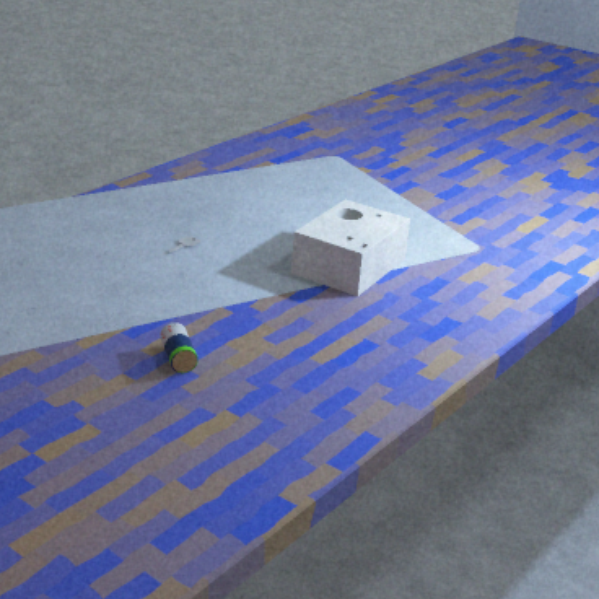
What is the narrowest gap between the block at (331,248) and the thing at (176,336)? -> 0.191m
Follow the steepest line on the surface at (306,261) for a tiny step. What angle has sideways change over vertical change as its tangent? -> 0 degrees
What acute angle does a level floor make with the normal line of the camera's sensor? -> 29 degrees
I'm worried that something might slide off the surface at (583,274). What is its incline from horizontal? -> 0 degrees
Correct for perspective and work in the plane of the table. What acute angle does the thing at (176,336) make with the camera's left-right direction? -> 71 degrees
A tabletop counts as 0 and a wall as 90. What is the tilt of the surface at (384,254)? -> 90 degrees
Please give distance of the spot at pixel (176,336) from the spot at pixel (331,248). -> 0.223m
